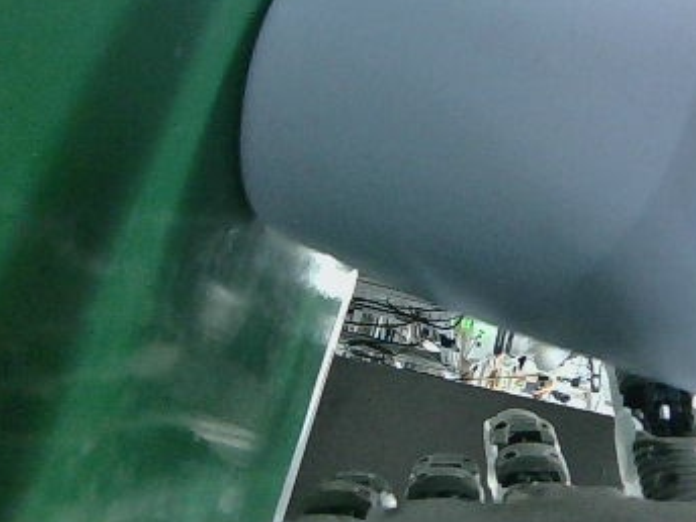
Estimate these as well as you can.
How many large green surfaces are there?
Just one.
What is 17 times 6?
17 times 6 is 102.
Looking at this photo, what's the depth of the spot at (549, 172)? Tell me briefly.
0.116 m, roughly.
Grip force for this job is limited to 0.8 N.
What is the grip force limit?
The grip force is limited to 0.8 N.
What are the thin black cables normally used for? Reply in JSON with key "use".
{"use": "carrying power or data"}
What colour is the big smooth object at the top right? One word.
Grey
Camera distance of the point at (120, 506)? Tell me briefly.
The point at (120, 506) sits about 0.134 m away.
